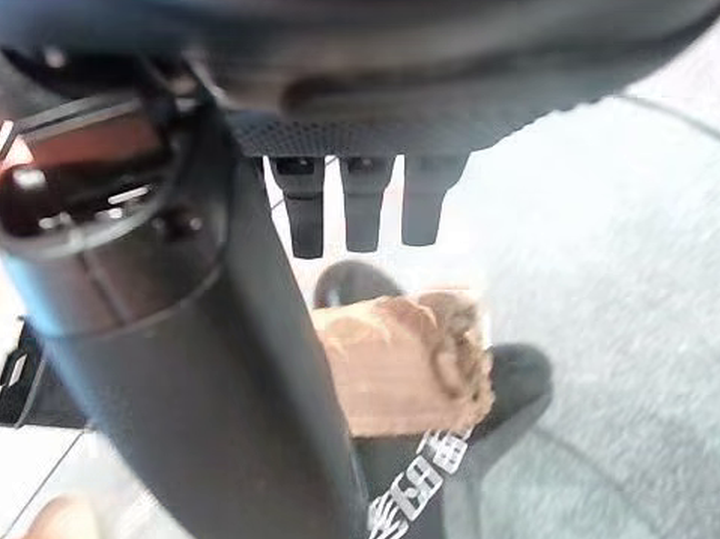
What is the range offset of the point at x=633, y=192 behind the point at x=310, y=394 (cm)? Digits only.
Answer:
52
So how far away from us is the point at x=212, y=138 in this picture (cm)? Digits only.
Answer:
6
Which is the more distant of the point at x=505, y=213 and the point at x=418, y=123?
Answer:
point at x=505, y=213
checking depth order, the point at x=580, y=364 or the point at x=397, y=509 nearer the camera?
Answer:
point at x=397, y=509
